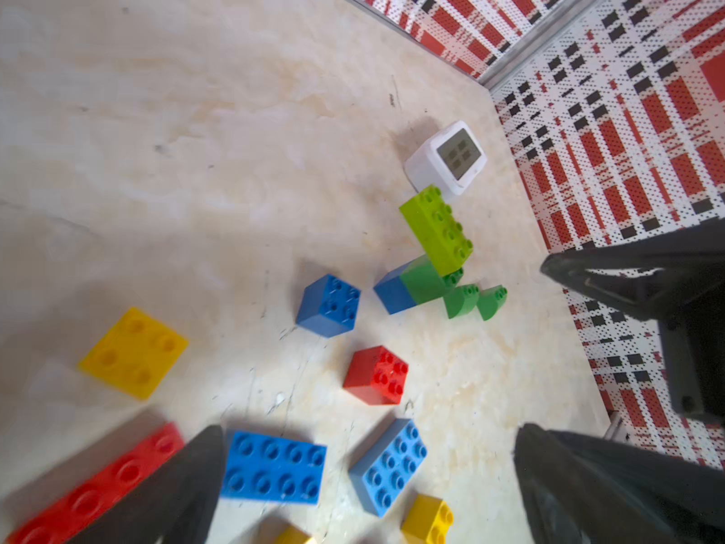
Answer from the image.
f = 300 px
Compared with pixel x=272, y=182, pixel x=595, y=80 is farther from the lens by 31.7cm.
From where the picture was taken, pixel x=377, y=320 is about 29.7cm away.
Seen from the camera, pixel x=403, y=253 lies at a depth of 34.9cm.
The nearer to the camera, of pixel x=26, y=309 and pixel x=527, y=391, is pixel x=26, y=309.
The vector from pixel x=377, y=320 to pixel x=403, y=253 has a length of 8.8cm.
